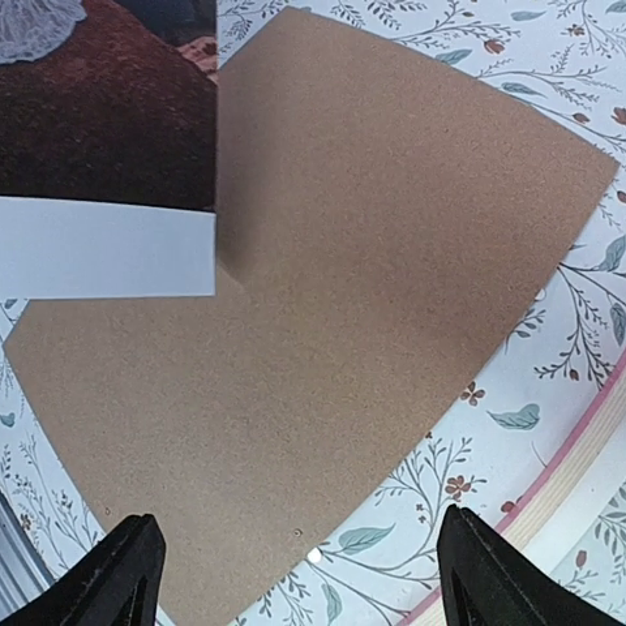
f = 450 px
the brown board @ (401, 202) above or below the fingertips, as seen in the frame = above
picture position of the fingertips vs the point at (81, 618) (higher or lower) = higher
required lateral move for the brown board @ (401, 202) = right
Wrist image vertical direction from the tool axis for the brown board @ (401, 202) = up
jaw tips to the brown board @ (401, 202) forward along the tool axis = 19.6 cm
